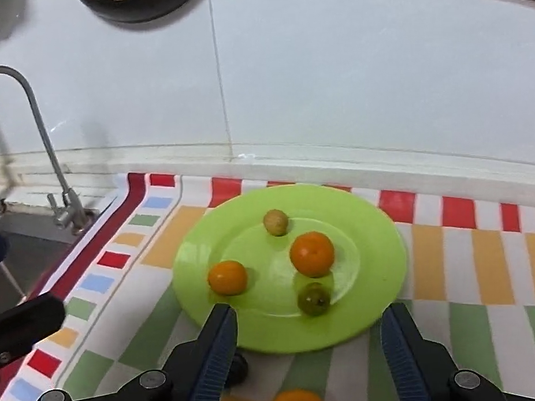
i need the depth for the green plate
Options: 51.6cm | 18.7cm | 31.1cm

31.1cm

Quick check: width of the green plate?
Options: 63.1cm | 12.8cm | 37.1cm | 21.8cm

21.8cm

